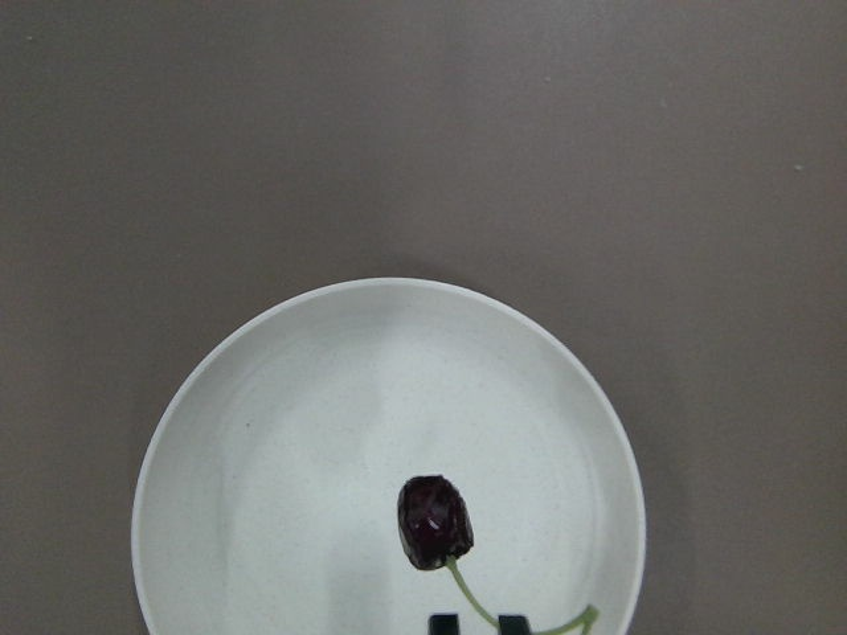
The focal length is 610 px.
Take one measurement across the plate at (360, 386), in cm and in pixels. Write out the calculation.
True size ≈ 18.7 cm
Opposite edges: (146, 456), (631, 456)
Size in pixels = 631 - 146 = 485 px
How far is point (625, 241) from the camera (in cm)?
27.3
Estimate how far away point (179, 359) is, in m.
0.27
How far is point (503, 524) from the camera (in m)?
0.26
